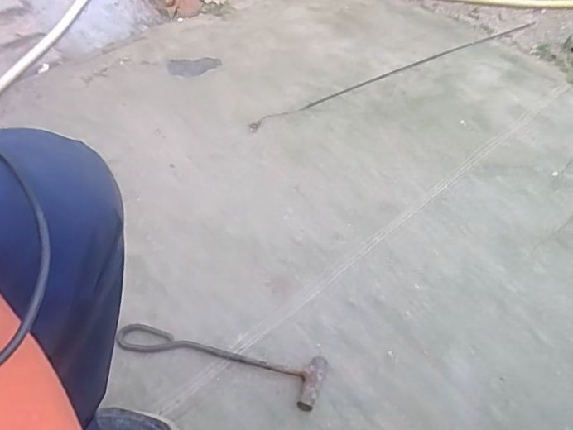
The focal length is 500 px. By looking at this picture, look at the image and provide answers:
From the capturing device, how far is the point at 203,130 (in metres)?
1.021

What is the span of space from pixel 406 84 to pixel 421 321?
1.798 ft

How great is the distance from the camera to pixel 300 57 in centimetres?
114.2

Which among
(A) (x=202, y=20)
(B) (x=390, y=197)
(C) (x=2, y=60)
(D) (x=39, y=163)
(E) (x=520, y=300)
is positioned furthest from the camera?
(A) (x=202, y=20)

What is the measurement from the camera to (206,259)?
0.813 meters

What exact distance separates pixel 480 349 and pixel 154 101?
0.828 metres

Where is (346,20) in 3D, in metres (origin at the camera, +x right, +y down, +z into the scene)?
(0.146, -0.475, 1.213)

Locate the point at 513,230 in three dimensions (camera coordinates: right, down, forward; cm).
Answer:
(36.4, 2.5, 79.7)

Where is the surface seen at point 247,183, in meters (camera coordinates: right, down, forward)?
(-0.072, -0.058, 0.913)

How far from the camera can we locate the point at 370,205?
85.7cm

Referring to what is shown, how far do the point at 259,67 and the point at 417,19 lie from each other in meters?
0.400

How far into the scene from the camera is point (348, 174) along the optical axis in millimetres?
906

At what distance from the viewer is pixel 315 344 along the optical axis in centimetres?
71.4

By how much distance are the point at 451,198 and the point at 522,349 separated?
27.1 cm

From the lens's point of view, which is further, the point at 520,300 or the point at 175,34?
the point at 175,34

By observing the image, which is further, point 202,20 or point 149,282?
point 202,20

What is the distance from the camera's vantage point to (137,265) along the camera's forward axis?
0.808 m

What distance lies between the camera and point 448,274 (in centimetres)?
76.2

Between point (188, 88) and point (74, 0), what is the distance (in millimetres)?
467

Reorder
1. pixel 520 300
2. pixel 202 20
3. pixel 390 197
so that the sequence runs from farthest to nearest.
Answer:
pixel 202 20 > pixel 390 197 > pixel 520 300

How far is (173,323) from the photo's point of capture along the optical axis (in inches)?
28.98

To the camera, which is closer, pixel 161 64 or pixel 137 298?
pixel 137 298

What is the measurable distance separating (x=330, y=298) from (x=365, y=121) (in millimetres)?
389
